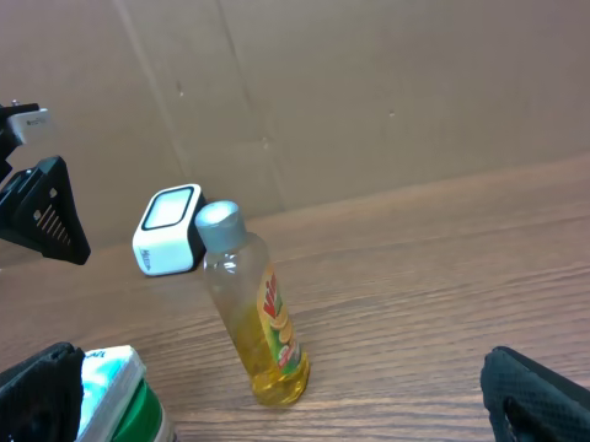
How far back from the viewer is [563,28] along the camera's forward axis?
492mm

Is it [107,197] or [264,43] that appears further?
[107,197]

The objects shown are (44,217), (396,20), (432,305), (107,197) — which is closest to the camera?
(44,217)

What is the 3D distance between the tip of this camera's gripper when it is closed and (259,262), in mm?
186

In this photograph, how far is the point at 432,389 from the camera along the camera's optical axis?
290 millimetres

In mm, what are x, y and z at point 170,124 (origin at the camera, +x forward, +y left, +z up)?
(623, 196, 152)

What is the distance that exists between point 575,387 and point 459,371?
25.4 cm

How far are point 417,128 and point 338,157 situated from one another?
0.121 m

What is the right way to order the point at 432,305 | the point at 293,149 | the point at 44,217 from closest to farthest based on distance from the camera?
the point at 44,217 → the point at 432,305 → the point at 293,149

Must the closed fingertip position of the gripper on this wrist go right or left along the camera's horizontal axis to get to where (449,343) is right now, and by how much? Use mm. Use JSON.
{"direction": "right", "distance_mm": 126}

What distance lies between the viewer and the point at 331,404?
0.993 ft

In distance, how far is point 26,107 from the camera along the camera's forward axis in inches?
11.92

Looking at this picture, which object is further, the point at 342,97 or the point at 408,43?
the point at 342,97

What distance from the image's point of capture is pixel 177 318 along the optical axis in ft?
1.523

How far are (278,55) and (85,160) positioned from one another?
37.8 centimetres

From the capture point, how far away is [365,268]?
1.475 feet

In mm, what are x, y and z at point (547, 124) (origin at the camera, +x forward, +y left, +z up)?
(543, -346, 132)

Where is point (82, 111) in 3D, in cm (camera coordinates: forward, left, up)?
(63.5, 34.1, 17.7)

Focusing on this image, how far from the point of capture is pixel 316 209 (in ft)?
2.077

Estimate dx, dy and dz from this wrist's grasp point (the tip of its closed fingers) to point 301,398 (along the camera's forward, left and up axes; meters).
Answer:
(0.221, -0.006, -0.106)

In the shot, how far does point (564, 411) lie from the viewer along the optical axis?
0.217 feet

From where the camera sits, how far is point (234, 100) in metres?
0.592

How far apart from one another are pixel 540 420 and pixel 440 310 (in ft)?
0.996

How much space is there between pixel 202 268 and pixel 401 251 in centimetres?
27.2

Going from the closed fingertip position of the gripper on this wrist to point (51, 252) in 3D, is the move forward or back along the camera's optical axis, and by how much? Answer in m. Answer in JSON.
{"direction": "forward", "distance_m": 0.168}

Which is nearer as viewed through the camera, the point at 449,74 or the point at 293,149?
the point at 449,74

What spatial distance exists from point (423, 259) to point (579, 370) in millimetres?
181
